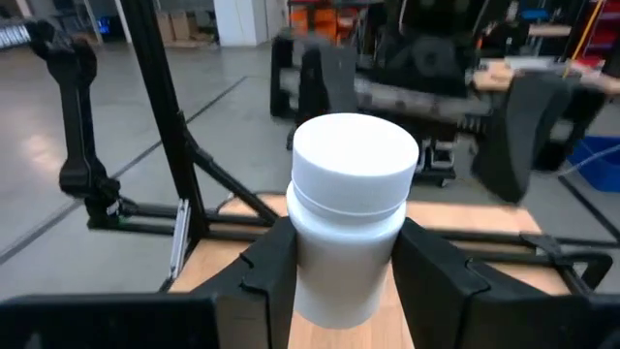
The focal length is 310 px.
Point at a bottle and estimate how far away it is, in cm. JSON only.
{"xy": [351, 218], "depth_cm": 8.7}
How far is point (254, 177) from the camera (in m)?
2.567
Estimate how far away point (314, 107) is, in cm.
18.7
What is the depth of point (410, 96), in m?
0.194
